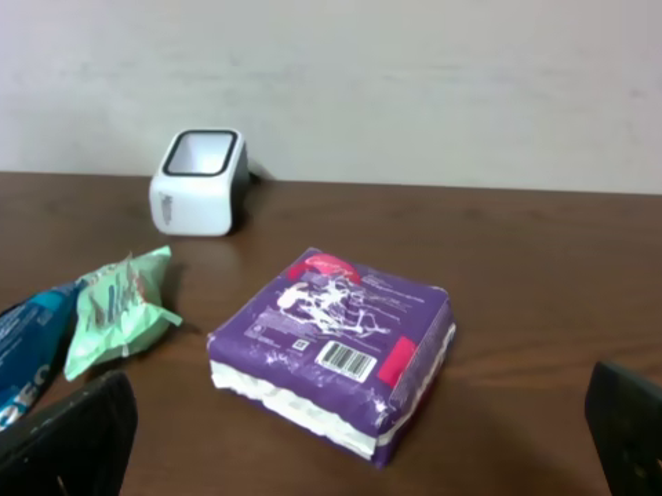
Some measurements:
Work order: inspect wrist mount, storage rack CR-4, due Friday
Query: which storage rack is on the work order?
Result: CR-4
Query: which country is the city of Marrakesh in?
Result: Morocco
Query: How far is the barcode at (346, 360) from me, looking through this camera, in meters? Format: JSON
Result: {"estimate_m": 0.253}
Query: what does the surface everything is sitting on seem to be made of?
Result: wood, or a wood-look finish
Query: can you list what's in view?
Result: A purple package, a light green packet, a blue packet, a white boxy thing with a dark-rimmed square top, and black gripper fingers on a brown table.
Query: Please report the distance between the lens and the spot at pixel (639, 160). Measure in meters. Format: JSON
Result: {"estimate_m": 0.538}
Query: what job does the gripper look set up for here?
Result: probably picking up a packaged item
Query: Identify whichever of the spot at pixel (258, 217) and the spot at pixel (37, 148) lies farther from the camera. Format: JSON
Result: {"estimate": "spot at pixel (37, 148)"}
